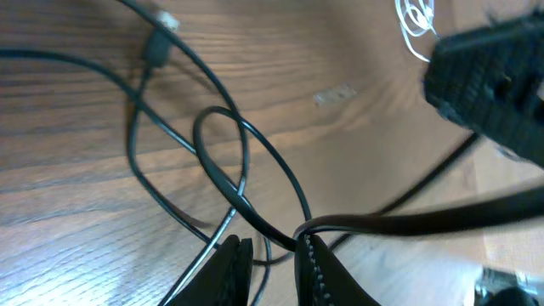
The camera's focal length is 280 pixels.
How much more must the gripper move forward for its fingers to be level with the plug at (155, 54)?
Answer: 119 mm or so.
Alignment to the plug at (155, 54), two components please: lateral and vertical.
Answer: Go 77 mm to the left and 51 mm up.
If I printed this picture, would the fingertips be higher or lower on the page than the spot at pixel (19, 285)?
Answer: In the picture, the fingertips appear higher than the spot at pixel (19, 285).
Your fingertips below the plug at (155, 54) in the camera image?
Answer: Yes.
